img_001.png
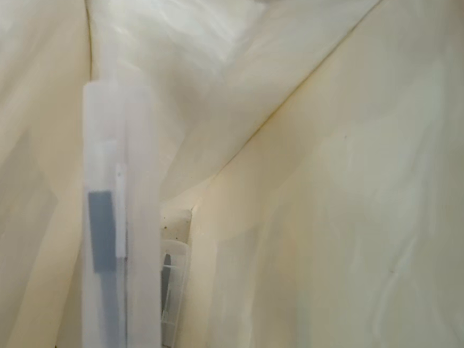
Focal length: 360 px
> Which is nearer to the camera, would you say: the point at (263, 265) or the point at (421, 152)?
The nearer one is the point at (421, 152).
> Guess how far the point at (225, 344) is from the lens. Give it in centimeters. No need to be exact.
The point at (225, 344) sits about 25 cm away.
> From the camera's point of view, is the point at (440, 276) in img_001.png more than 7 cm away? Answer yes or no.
Yes.
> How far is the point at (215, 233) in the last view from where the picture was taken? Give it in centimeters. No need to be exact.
About 30 cm from the camera.
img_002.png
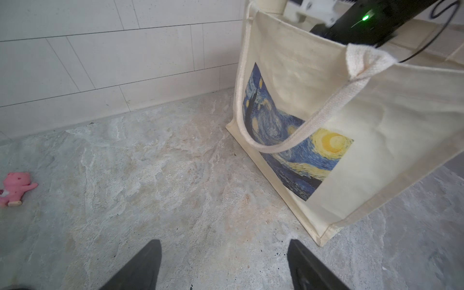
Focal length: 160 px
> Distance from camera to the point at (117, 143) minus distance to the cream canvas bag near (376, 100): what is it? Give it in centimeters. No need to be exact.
The point at (117, 143) is farther by 27 cm.
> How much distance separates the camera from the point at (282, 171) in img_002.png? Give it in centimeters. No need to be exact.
About 29 cm.
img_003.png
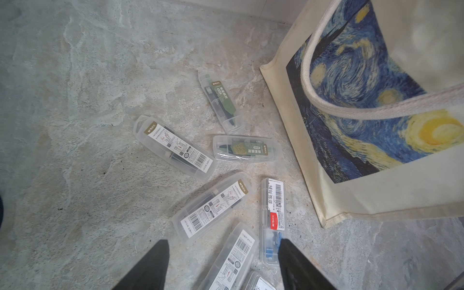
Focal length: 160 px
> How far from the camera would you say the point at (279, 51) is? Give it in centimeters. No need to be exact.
35 cm.
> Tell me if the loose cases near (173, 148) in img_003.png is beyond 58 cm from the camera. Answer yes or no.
No.
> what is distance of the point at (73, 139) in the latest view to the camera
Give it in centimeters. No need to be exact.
22 cm.
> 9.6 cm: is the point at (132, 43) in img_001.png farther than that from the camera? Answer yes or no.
Yes.
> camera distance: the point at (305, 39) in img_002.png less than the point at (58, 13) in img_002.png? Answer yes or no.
Yes.
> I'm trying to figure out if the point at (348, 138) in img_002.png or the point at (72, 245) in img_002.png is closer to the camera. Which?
I'd say the point at (348, 138) in img_002.png.
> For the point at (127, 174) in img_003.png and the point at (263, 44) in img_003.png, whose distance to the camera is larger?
That would be the point at (263, 44) in img_003.png.
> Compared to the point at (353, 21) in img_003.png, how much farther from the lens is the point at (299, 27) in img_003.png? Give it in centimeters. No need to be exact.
9 cm more distance.
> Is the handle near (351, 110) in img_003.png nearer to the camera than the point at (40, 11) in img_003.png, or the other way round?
Should be the handle near (351, 110) in img_003.png.
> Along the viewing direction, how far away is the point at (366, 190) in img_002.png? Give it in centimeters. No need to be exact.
Roughly 21 cm.
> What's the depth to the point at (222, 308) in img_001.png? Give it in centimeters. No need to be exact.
Somewhere near 26 cm.
